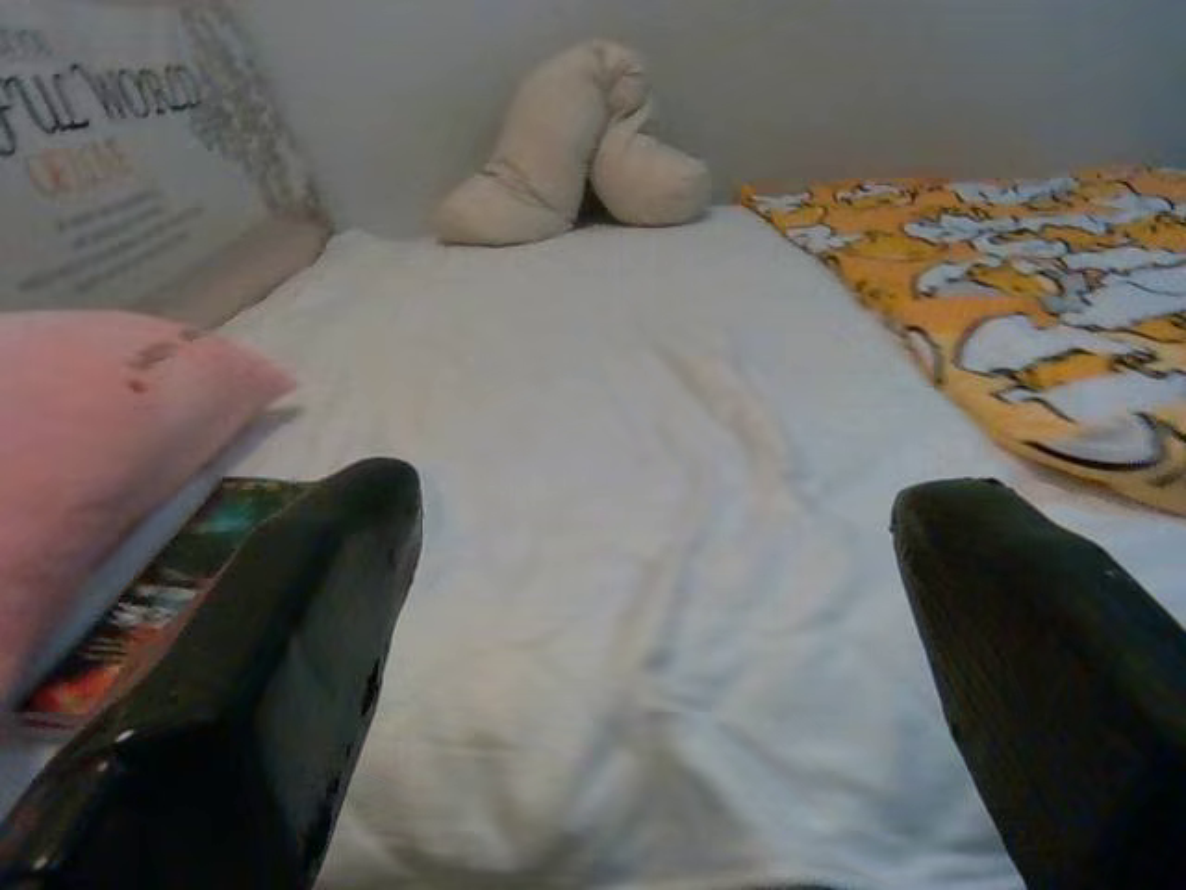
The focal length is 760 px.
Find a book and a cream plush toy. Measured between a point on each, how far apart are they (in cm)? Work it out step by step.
Book: at (71, 694), depth: about 37.1 cm
Cream plush toy: at (579, 115), depth: about 125.6 cm
Gap in the image plane: about 71.0 cm
Depth gap = 125.6 - 37.1 = 88.5 cm
Distance = sqrt(gap in the image plane^2 + depth gap^2) = sqrt(71.0^2 + 88.5^2) = 113.5 cm
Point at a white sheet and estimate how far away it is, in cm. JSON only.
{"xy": [660, 681], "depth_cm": 36.9}
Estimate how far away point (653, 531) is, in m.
0.469
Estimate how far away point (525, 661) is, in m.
0.383
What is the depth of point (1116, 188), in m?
1.224
